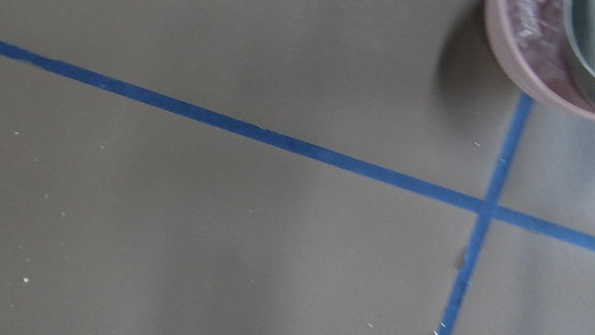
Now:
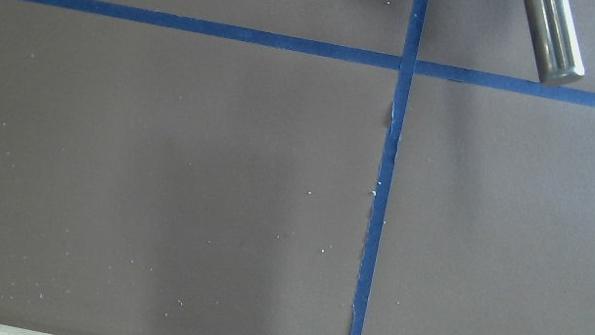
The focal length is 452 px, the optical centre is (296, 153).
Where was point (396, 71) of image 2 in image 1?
[475, 214]
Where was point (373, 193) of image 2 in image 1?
[434, 334]
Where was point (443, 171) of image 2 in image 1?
[509, 321]
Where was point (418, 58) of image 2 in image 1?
[499, 203]
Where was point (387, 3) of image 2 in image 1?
[475, 144]
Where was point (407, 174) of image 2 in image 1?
[472, 320]
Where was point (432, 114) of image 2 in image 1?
[505, 262]
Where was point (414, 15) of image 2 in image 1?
[501, 160]
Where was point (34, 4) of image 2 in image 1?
[112, 93]
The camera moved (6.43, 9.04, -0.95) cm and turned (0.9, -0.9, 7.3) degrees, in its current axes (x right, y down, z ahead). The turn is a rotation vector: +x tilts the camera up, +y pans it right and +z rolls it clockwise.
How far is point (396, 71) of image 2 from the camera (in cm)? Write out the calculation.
Match in image 1: (475, 214)
Lens distortion: small
With the camera's turn undone = (475, 214) rotated by (-0.9, 0.9, -7.3) degrees = (490, 198)
Disparity in y = 198 - 71 = 127 px
Pixels from centre = 198 - 153 = 45 px
Depth = (focal length × move down - pixels from centre × move ahead) / disparity = (452 × 9.04 - 45 × (-0.95)) / 127 = (4086.08 - (-42.75)) / 127 = 4128.83 / 127 = 32.5 cm
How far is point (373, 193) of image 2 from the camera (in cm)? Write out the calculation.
Match in image 1: (434, 334)
Lens distortion: small
With the camera's turn undone = (434, 334) rotated by (-0.9, 0.9, -7.3) degrees = (465, 324)
Disparity in y = 324 - 193 = 131 px
Pixels from centre = 324 - 153 = 171 px
Depth = (focal length × move down - pixels from centre × move ahead) / disparity = (452 × 9.04 - 171 × (-0.95)) / 131 = (4086.08 - (-162.45)) / 131 = 4248.53 / 131 = 32.4 cm
